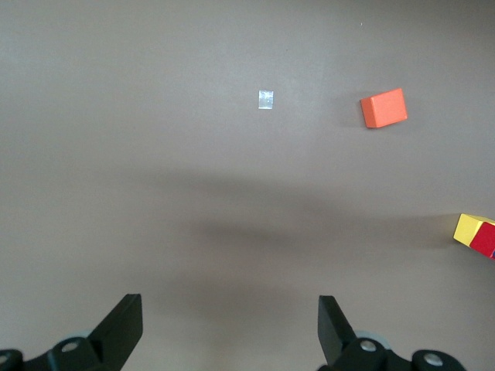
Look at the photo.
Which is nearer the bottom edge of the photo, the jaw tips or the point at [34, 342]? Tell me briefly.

The point at [34, 342] is closer to the bottom edge than the jaw tips.

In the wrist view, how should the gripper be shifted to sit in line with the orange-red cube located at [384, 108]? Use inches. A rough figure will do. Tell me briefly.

That's 9 inches right and 6 inches up.

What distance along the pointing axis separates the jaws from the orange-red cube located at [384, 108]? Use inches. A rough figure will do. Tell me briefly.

13 inches ahead.

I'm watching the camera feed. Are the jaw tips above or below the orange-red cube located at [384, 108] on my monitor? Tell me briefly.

In the photo, the jaw tips are below the orange-red cube located at [384, 108].

